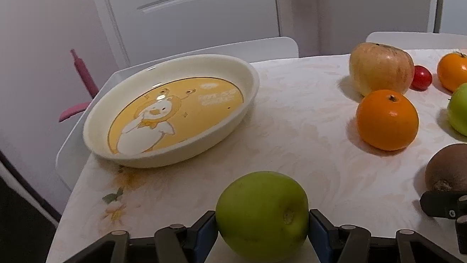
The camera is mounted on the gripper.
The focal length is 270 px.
Suppose the green apple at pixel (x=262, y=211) is pushed on its right side, camera view. Does it slide toward the kiwi? Answer: no
When the pink handle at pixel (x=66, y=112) is dragged toward the photo's centre, which side of it trails, left or right? Answer: left
Of two statements, 'the pink handle is left of the centre' and 'the pink handle is right of the centre', which is true, the second or the first? Answer: the first
If this photo were turned upside down, would the kiwi show up to the right or left of the green apple? Answer: left
If the true camera distance of the kiwi were mistakenly recorded as the distance of the pink handle, would the recorded value for the pink handle be too low or too high? Answer: too low
If a photographer sorted just the pink handle and the kiwi into near and far layers, would the pink handle go in the background or the foreground? Answer: the background
